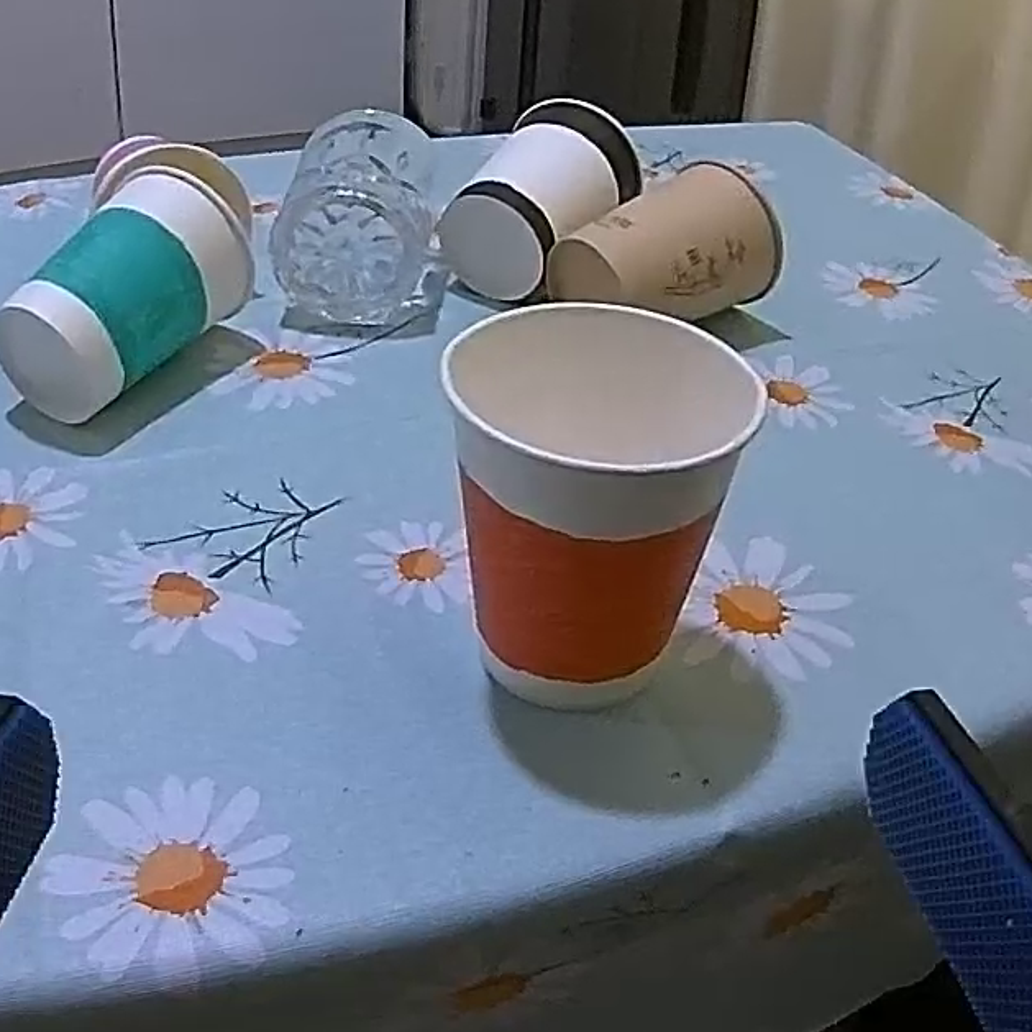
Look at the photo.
Q: More than 0.081 m wide: is that true of the orange-banded paper cup at column 604, row 427?
A: no
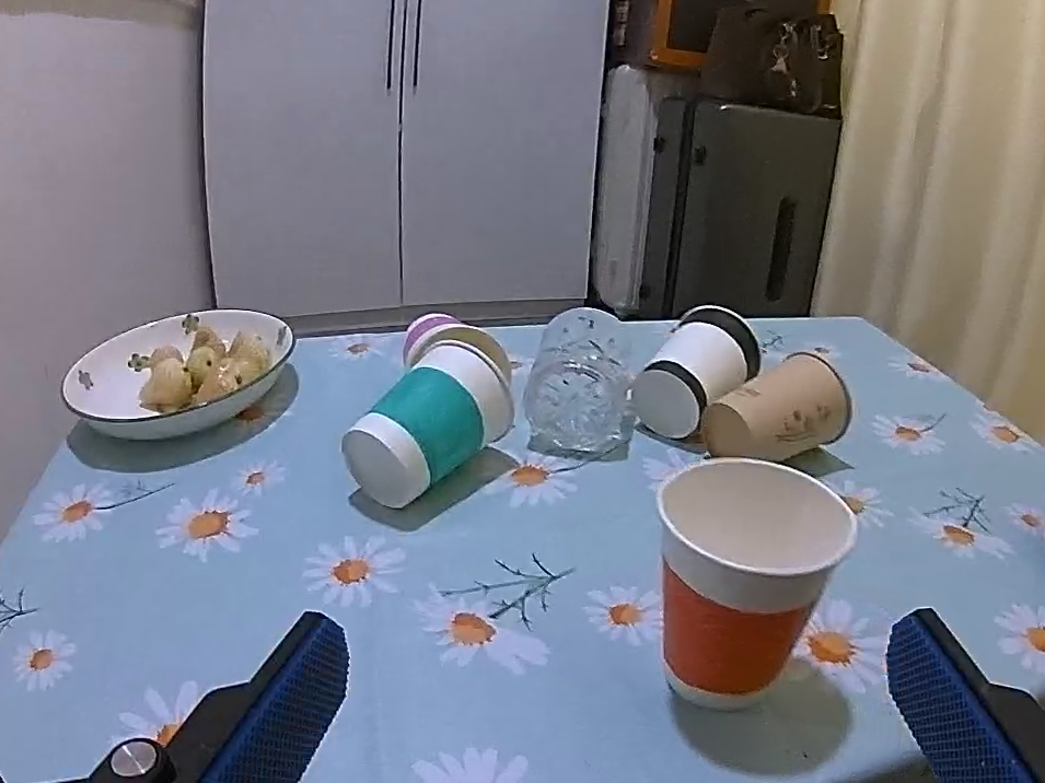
Q: More than 0.13 m wide: is that true of the orange-and-white paper cup at column 755, row 537?
A: no
